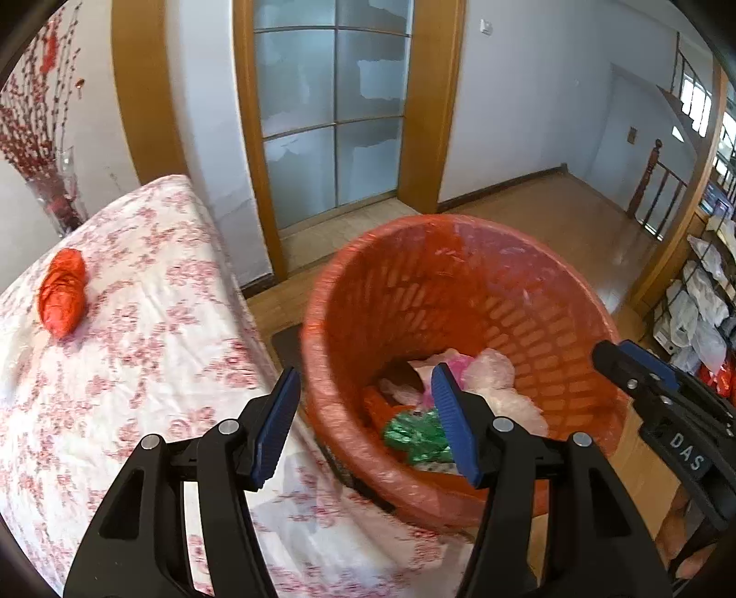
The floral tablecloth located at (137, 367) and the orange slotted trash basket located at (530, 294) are 15 inches apart.
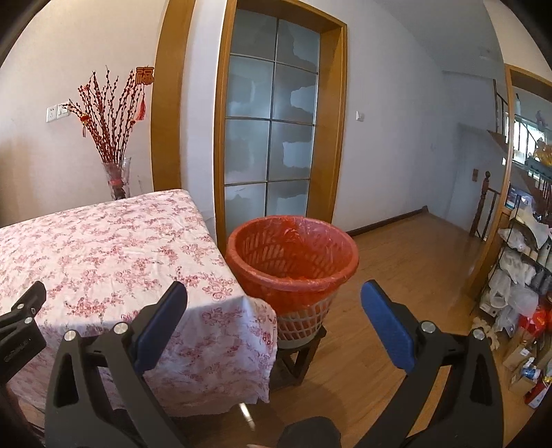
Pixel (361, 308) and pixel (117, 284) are 53 inches apart.
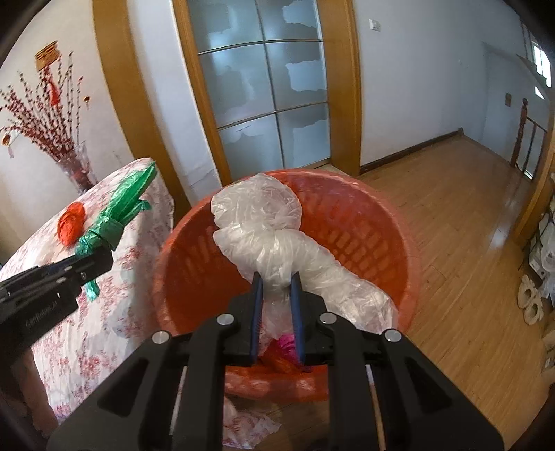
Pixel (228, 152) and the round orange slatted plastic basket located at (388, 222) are 52 inches apart.
